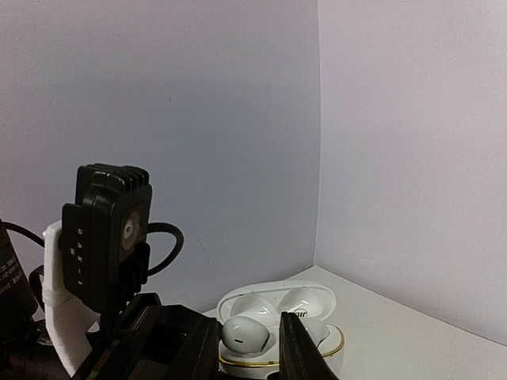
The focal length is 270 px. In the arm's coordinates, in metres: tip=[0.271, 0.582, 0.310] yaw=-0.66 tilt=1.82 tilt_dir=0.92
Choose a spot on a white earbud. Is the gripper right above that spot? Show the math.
White earbud: at (245, 336)
Where the gripper would land: (246, 362)
Error right in the picture ≈ 0.000 m
Error up in the picture ≈ 0.002 m
Picture right, in the arm's axes = (cos(yaw), sin(yaw)) = (cos(-0.66), sin(-0.66)) = (0.790, -0.613)
Picture up, in the arm's axes = (-sin(yaw), cos(yaw)) = (0.613, 0.790)
Move = error right × picture right + error up × picture up = 0.000 × (0.790, -0.613) + 0.002 × (0.613, 0.790) = (0.001, 0.002) m
Target = tip + move = (0.271, 0.582) + (0.001, 0.002) = (0.272, 0.584) m
Distance to move = √(0.001² + 0.002²) = 0.002 m
Lined up (within 0.02 m)? 0.002 < 0.02, so yes
